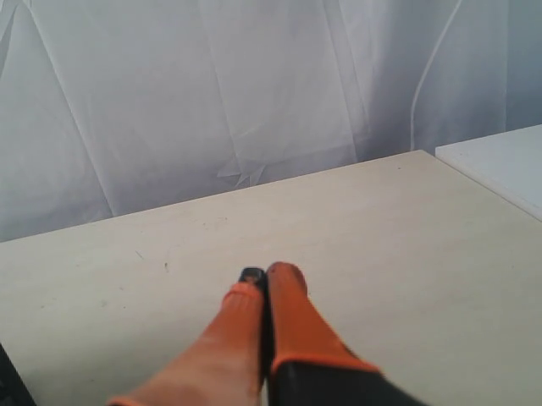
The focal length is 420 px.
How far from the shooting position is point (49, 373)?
0.402m

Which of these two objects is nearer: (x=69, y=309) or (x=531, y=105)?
(x=69, y=309)

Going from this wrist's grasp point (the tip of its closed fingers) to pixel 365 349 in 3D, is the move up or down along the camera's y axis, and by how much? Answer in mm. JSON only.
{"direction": "down", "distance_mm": 111}

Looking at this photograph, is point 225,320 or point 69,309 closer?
point 225,320

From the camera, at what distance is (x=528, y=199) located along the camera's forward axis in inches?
20.65

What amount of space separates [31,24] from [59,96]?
0.367 ft

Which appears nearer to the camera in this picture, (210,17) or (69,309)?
(69,309)

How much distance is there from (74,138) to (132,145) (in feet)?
0.305

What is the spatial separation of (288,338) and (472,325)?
0.352 metres

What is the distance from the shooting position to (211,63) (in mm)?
691

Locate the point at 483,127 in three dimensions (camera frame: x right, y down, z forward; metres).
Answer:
(0.416, -0.112, 0.819)

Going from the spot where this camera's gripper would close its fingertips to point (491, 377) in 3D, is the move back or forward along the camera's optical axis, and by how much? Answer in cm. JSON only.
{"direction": "forward", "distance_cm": 20.1}

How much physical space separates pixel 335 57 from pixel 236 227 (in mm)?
347

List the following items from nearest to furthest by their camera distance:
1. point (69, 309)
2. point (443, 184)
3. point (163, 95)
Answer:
point (69, 309)
point (443, 184)
point (163, 95)

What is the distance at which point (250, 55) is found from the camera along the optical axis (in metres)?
0.696

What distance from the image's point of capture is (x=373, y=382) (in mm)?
65

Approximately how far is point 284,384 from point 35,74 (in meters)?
0.733

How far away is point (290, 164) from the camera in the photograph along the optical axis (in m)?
0.791

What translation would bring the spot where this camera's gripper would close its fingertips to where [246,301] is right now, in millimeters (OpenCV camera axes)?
(-5, -6, -28)

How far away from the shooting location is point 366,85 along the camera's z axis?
0.750 m

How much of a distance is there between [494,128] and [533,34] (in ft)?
0.586

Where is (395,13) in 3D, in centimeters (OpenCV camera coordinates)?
(21.0, -28.8, 70.7)

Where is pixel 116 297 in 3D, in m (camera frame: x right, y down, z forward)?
(-0.179, 0.132, 0.492)

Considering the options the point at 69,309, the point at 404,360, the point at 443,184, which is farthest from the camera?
the point at 443,184

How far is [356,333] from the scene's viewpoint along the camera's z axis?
382 mm

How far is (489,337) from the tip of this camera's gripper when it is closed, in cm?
31.4

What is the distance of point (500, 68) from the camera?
2.537ft
